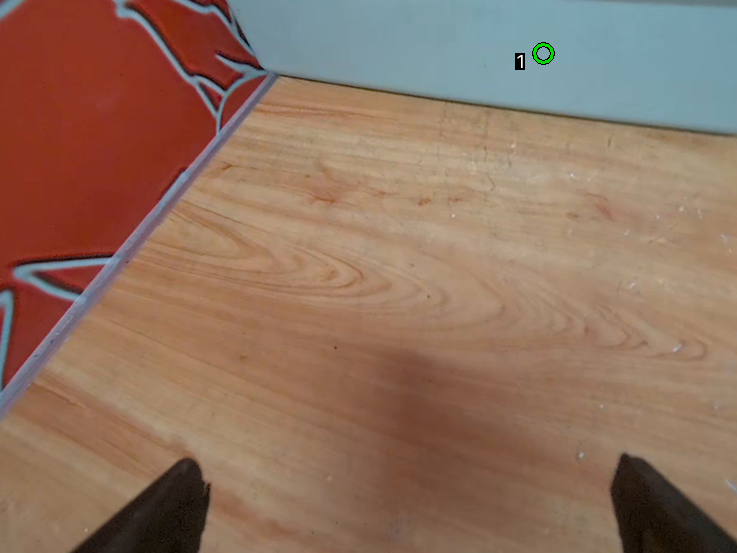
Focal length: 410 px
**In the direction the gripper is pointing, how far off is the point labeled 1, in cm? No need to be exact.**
Approximately 22 centimetres

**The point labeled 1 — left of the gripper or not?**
No

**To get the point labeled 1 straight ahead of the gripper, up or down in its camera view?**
Up

